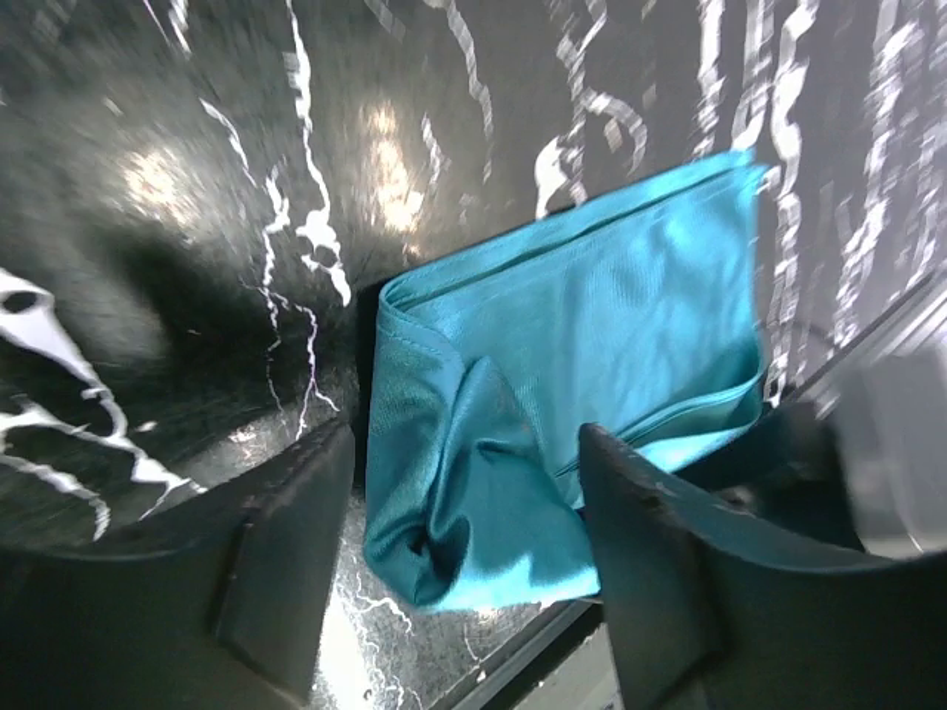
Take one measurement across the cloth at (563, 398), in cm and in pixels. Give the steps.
Real size: about 13.2 cm
Opposite edges: (562, 213), (565, 598)
Apparent size = sqrt((565 - 562)^2 + (598 - 213)^2) = 385 px
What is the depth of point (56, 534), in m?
0.13
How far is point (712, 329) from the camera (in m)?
0.29
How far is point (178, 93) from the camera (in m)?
0.12
